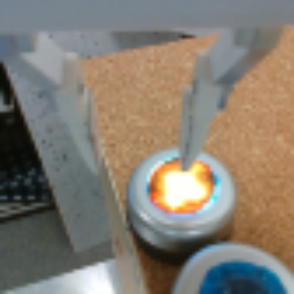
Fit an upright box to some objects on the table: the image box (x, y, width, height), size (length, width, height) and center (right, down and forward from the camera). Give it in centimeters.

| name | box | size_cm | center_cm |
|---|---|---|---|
| round silver tin | [126, 147, 112, 105] | [6.4, 6.3, 4.0] | [2.2, 3.8, 23.3] |

